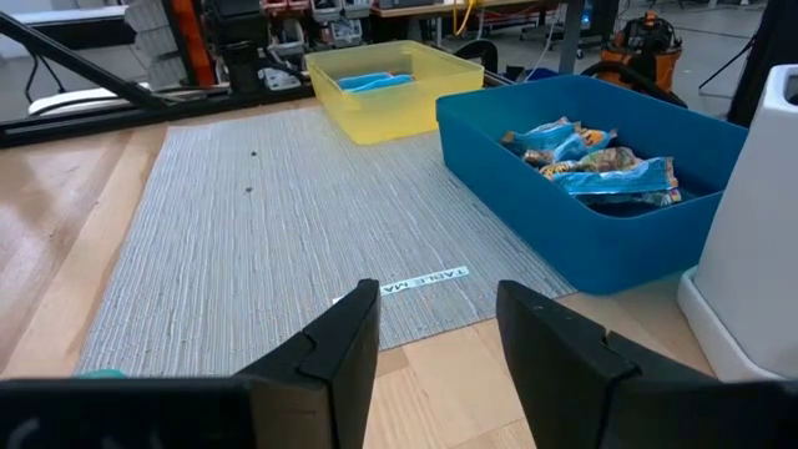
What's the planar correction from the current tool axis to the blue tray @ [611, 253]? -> Right: 11.5 cm and down: 4.3 cm.
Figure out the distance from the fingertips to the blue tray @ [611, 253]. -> 17.5 cm.
